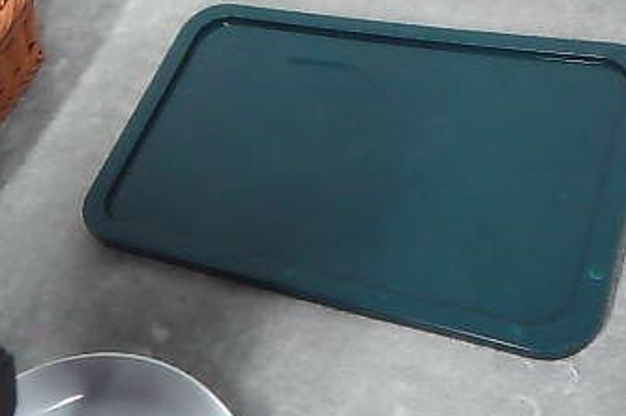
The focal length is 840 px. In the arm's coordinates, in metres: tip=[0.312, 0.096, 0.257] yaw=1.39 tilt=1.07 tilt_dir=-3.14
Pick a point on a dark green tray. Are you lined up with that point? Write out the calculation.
Dark green tray: at (387, 175)
Spot straight below the gripper: below the image
Error right in the image ≈ -0.037 m
Error up in the image ≈ 0.202 m
Image right, in the arm's axes = (cos(yaw), sin(yaw)) = (cos(1.39), sin(1.39)) = (0.180, 0.984)
Image up, in the arm's axes = (-sin(yaw), cos(yaw)) = (-0.984, 0.180)
Move = error right * image right + error up * image up = -0.037 * (0.180, 0.984) + 0.202 * (-0.984, 0.180) = (-0.205, 0.000) m
Target = tip + move = (0.312, 0.096) + (-0.205, 0.000) = (0.107, 0.096) m
Length of the move = sqrt((-0.205)^2 + 0.000^2) = 0.205 m
Lined up (within 0.02 m)? 0.205 >= 0.02, so no
